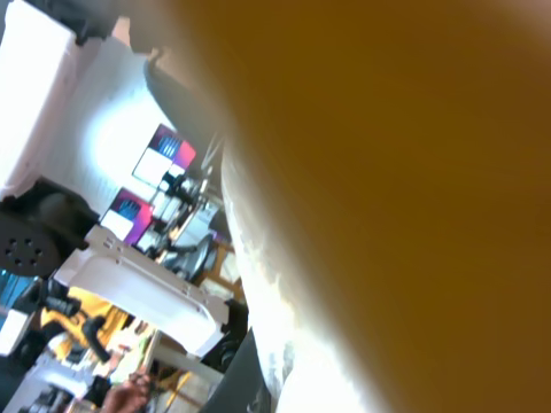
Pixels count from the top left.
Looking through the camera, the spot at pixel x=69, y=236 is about 41 centimeters away.
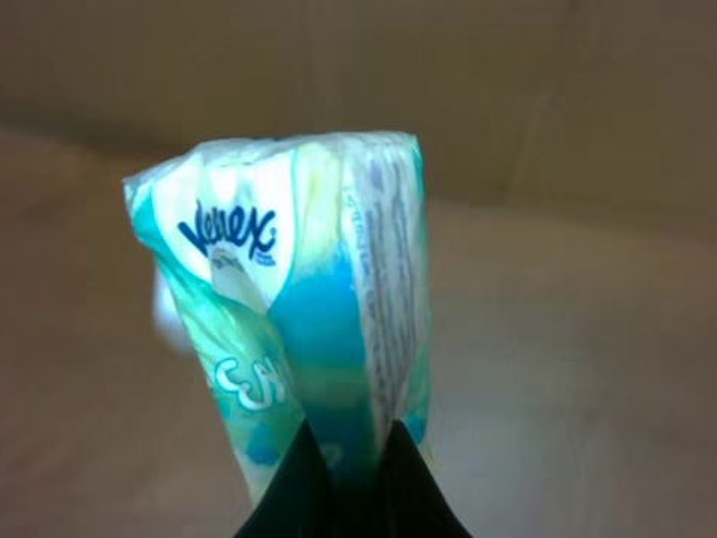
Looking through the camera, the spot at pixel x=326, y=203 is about 7 centimeters away.
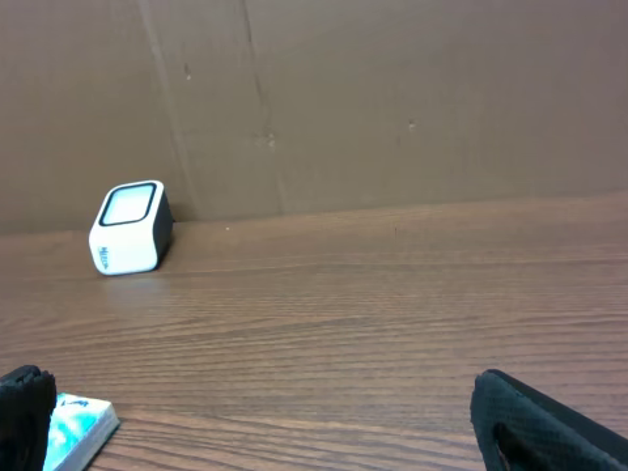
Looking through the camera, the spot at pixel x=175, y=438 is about 30 centimeters away.
